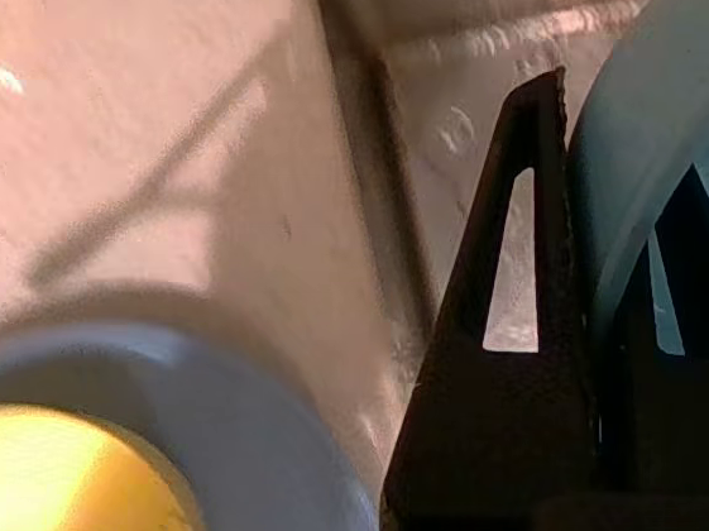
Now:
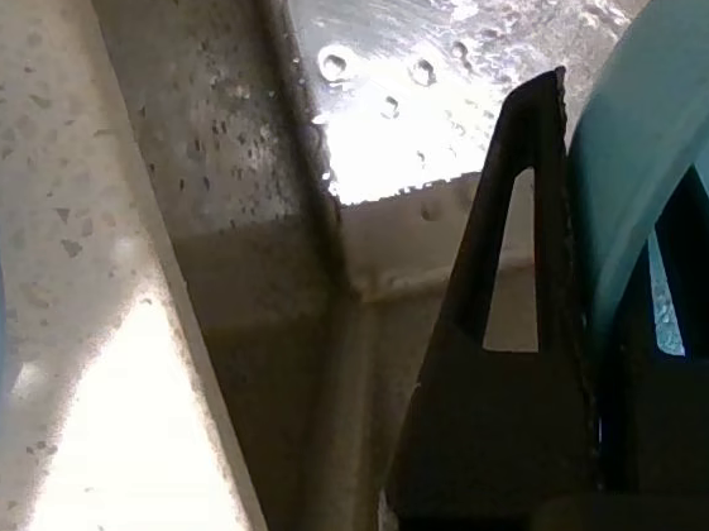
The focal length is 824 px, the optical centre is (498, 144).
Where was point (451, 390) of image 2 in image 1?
on the gripper
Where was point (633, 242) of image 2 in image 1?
on the gripper
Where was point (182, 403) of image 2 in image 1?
out of view
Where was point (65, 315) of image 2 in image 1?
out of view
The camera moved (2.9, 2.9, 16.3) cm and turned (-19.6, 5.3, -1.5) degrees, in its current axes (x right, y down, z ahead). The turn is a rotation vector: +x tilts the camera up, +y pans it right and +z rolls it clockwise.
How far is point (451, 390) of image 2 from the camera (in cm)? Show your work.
Match in image 1: it moves with the camera, so can't triangulate
Depth ≈ 8.0 cm
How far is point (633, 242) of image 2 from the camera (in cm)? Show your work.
Match in image 1: it moves with the camera, so can't triangulate
Depth ≈ 8.5 cm
